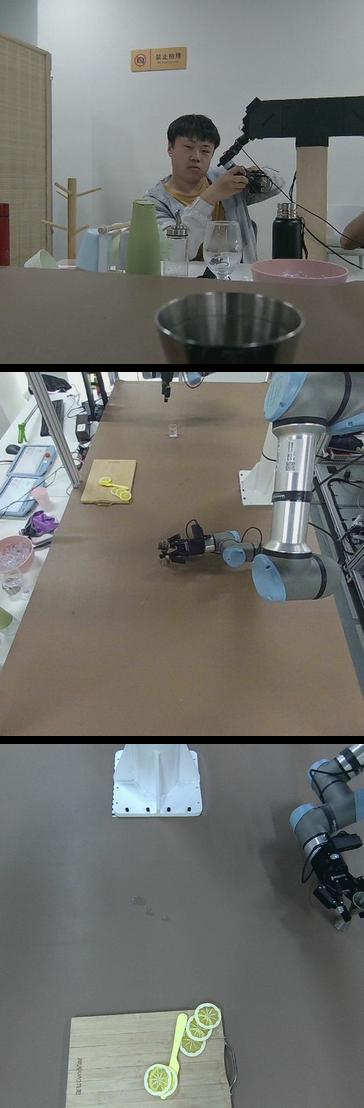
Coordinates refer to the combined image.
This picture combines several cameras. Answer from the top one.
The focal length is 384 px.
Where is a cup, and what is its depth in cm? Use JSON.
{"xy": [230, 334], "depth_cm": 23.2}
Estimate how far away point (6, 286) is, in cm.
60.2
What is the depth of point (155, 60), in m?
2.653
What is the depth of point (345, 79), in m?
2.423
